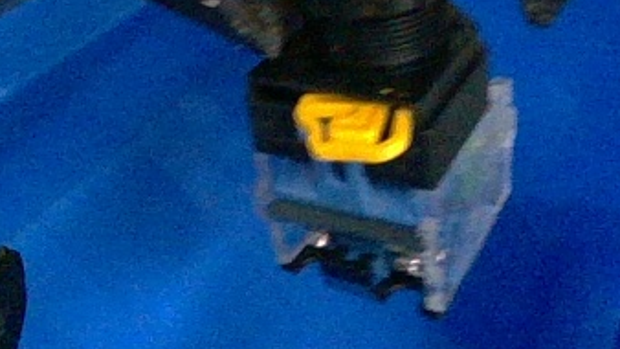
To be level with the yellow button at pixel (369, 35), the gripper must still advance 0.010 m.
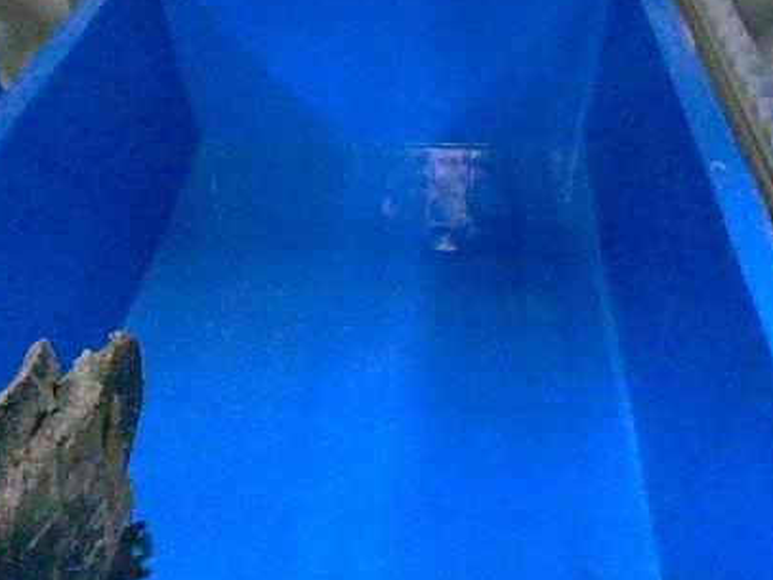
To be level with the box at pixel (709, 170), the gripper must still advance 0.226 m.
